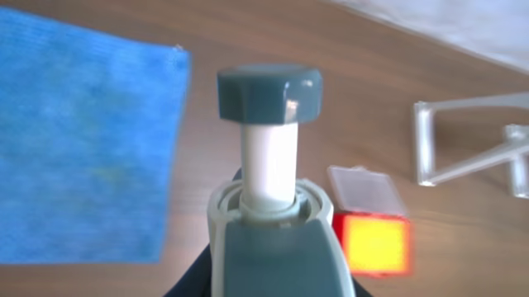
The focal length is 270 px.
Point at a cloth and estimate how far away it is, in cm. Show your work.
Location: (94, 85)
Endpoints: (95, 31), (95, 261)
Apparent size = 261 - 31 = 230 px
Real size: about 31.3 cm
Depth = focal length * real size / apparent size = 270 * 31.3 / 230 = 36.7 cm
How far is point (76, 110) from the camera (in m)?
0.353
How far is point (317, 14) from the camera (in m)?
0.532
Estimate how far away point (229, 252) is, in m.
0.068
